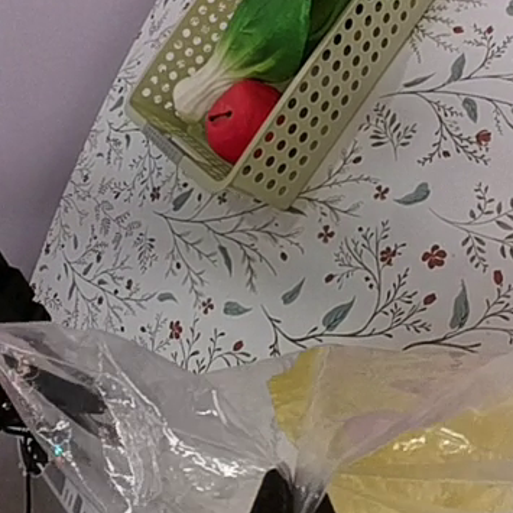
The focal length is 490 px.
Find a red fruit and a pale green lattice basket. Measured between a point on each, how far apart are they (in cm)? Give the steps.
Red fruit: at (236, 117), depth ~ 38.3 cm
Pale green lattice basket: at (327, 93), depth ~ 36.6 cm
Offset across the image ~ 7.3 cm
Depth offset = 38.3 - 36.6 = 1.7 cm
Straight-line distance = sqrt(offset across the image**2 + depth offset**2) = sqrt(7.3**2 + 1.7**2) = 7.5 cm
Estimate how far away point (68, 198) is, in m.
0.67
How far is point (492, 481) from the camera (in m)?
0.22
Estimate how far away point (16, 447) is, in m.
0.59
